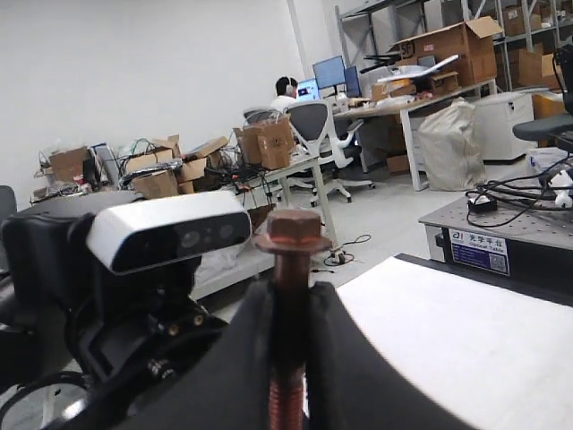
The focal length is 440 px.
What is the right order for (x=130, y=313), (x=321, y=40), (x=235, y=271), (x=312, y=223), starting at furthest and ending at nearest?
(x=321, y=40) > (x=235, y=271) > (x=130, y=313) > (x=312, y=223)

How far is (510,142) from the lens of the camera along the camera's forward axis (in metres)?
3.653

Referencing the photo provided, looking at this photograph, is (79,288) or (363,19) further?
(363,19)

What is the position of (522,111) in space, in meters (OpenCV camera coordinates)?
(1.928, -0.694, 3.649)

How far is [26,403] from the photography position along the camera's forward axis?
2.202m

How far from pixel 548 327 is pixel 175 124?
421.4 cm

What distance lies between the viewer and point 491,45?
13.543 ft

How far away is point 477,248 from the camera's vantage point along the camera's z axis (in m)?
0.814

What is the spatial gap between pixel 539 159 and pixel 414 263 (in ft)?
1.249

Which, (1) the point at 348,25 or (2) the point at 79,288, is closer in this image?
(2) the point at 79,288

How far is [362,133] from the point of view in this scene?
4.772m

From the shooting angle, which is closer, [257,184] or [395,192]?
[257,184]

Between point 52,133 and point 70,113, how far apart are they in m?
0.233

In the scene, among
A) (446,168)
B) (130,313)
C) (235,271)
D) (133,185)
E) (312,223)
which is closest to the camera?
(312,223)

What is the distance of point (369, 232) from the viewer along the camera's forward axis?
3.247 metres

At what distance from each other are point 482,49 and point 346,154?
1565 millimetres

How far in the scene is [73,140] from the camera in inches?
156.42

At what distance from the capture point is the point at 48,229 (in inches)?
8.67

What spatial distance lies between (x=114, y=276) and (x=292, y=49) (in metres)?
5.178

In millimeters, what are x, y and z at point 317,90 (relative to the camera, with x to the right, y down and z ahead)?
(327, -1276, 5295)

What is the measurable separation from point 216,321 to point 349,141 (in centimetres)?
429.7

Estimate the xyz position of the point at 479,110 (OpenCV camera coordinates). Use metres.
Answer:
(1.635, -0.730, 3.791)

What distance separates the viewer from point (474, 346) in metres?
0.578
